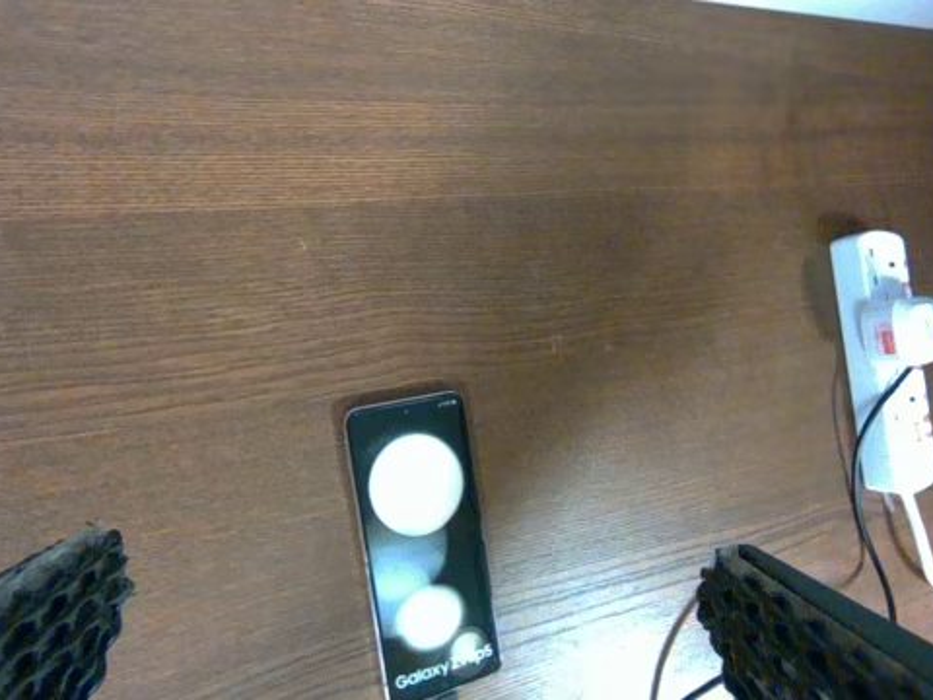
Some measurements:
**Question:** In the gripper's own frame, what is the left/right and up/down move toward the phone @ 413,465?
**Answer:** 8 millimetres to the left and 140 millimetres down.

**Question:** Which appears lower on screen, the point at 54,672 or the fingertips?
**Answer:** The point at 54,672.

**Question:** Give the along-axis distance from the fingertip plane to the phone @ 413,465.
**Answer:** About 217 millimetres.

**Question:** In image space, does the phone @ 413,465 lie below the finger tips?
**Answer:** No.

